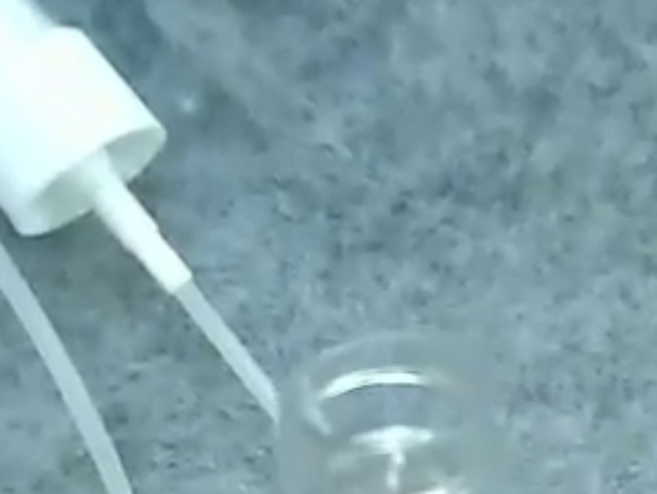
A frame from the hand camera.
<question>What's the depth to pixel column 421, row 112?</question>
<answer>6.1 inches</answer>
<question>Pixel column 46, row 145 closer than pixel column 20, row 386?</question>
<answer>yes</answer>
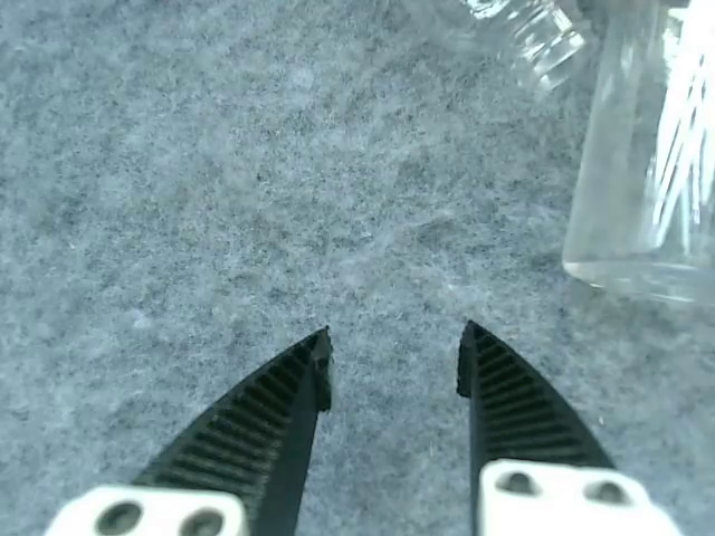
<question>What's the depth to pixel column 267, row 18?</question>
<answer>5.9 inches</answer>
<question>Pixel column 60, row 243 closer than pixel column 599, row 335?</question>
<answer>no</answer>
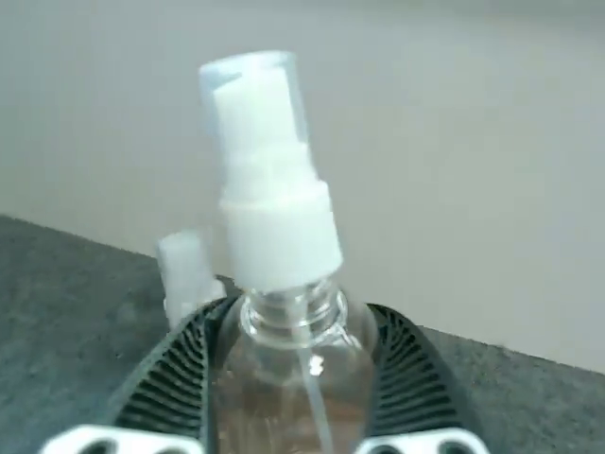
<question>What's the depth to pixel column 440, row 165?</question>
<answer>10.1 inches</answer>
<question>Pixel column 478, row 400 closer than pixel column 524, row 31?</question>
<answer>no</answer>
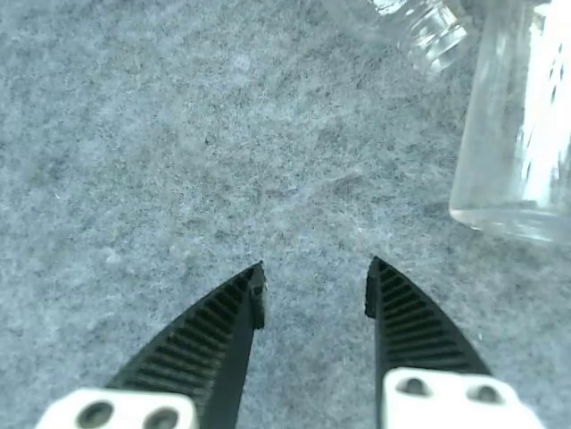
<question>What's the depth to pixel column 358, row 283?</question>
<answer>5.3 inches</answer>
<question>Pixel column 219, row 337 closer than pixel column 255, row 374?</question>
<answer>yes</answer>
